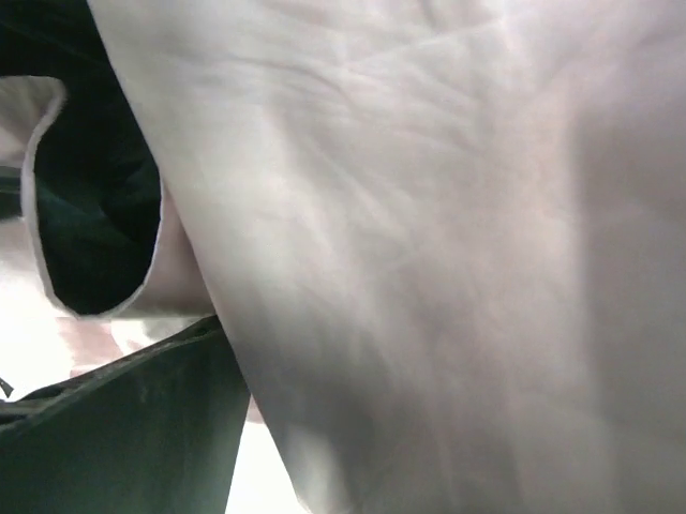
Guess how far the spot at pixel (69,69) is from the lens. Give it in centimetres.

14.5 centimetres

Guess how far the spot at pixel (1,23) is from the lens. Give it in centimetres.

14.2 centimetres

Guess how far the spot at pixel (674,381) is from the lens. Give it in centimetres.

8.8 centimetres

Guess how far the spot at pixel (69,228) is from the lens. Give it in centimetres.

13.1 centimetres

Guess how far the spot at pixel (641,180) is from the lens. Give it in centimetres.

8.6 centimetres

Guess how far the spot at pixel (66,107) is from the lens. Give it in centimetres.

14.4 centimetres

